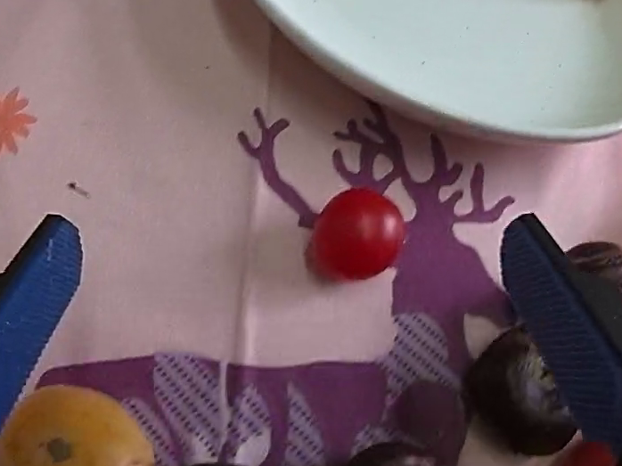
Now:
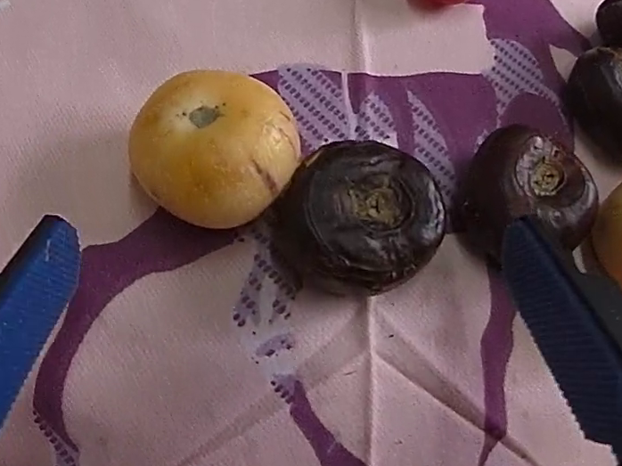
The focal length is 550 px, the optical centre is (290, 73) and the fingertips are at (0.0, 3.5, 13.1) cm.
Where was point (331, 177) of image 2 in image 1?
out of view
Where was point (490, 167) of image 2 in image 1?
out of view
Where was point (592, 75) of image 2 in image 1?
[496, 372]
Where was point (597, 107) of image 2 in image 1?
[495, 405]
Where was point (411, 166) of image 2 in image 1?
out of view
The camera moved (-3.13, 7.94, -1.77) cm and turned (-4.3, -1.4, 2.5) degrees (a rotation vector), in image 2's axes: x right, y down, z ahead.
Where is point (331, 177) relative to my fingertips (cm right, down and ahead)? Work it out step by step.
Match in image 1: out of view, so can't triangulate
Depth ≈ 13.2 cm
Right of the camera = (x − centre x) × depth / focal length = (331 − 290) × 13.2 / 550 = 1.0 cm
Down from the camera = (y − centre y) × depth / focal length = (177 − 73) × 13.2 / 550 = 2.5 cm
From the fingertips = (right, down, depth) − fingertips = (1.0, 2.5, 13.2) − (0.0, 3.5, 13.1) = (1.0, -1.0, 0.1) cm
Between the fingers? yes
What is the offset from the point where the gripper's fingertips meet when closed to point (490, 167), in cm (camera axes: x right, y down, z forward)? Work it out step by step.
Match in image 1: out of view, so can't triangulate
Depth ≈ 14.0 cm
Right of the camera ≈ 5.4 cm
Down from the camera ≈ 2.5 cm
From the fingertips = (right, down, depth) − fingertips = (5.4, 2.5, 14.0) − (0.0, 3.5, 13.1) = (5.4, -1.0, 0.9) cm
Between the fingers? no
